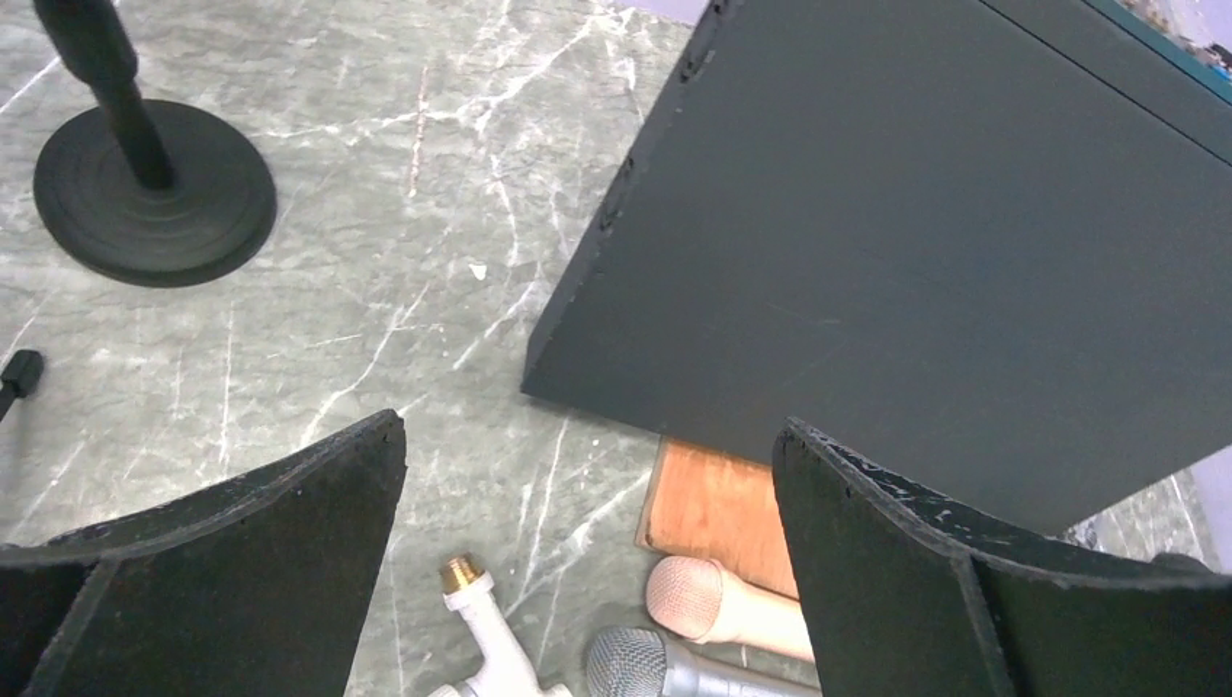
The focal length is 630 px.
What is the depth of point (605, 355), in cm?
34.6
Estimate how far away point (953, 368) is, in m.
0.355
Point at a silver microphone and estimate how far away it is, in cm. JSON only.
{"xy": [639, 667], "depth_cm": 33.9}
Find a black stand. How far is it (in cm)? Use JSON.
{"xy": [156, 196], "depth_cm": 33.3}
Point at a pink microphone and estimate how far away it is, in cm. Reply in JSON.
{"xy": [703, 603], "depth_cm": 35.9}
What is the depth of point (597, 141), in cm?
48.4
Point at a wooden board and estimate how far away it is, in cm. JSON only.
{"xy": [712, 508], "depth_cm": 41.7}
